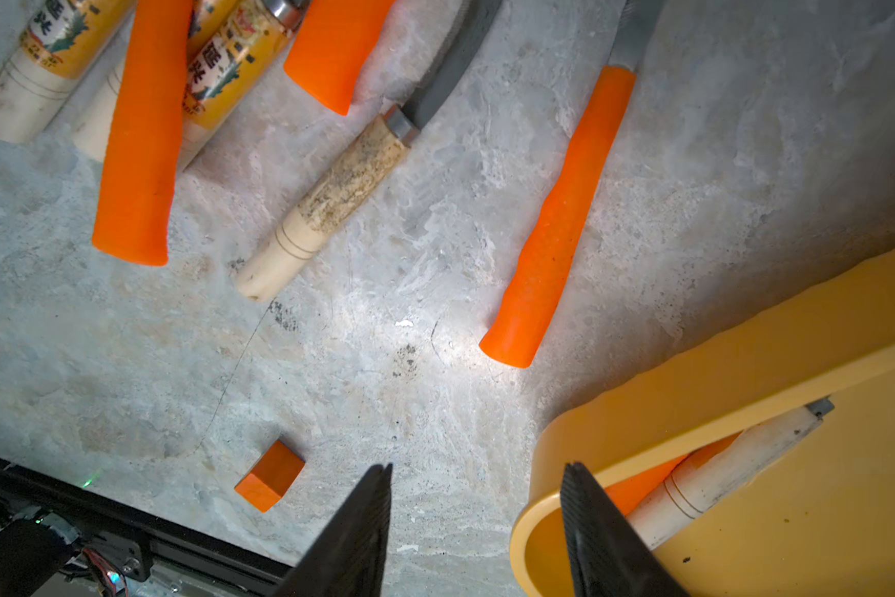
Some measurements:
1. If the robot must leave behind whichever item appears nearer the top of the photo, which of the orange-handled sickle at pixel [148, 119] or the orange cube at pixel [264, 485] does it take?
the orange cube
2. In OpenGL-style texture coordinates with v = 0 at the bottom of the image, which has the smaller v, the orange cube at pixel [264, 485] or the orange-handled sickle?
the orange cube
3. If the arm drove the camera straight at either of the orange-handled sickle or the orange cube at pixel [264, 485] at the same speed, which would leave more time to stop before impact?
the orange cube
